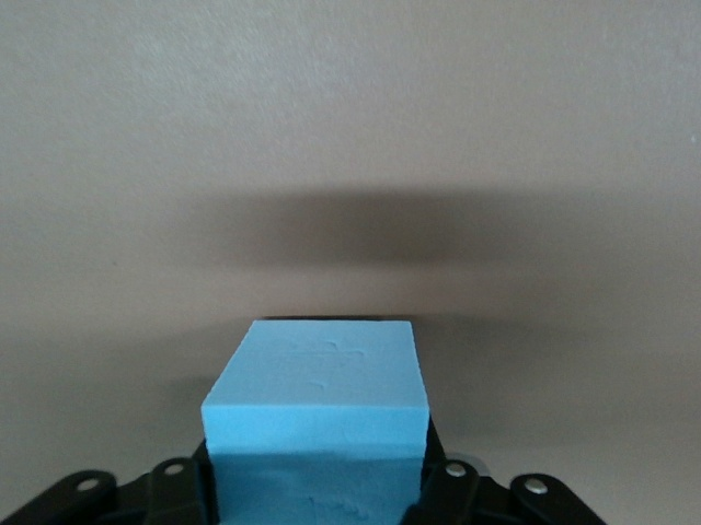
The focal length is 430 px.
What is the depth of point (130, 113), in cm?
14.4
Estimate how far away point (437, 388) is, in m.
0.19
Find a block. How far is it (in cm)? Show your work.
Position in the image: (314, 412)
Opposite edges: (204, 422), (427, 422)
Size in pixels = 427 − 204 = 223 px
Real size ≈ 6.0 cm
Distance from the camera = focal length × real size / size in pixels = 430 × 6.0 / 223 = 11.6 cm
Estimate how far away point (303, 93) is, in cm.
14.7
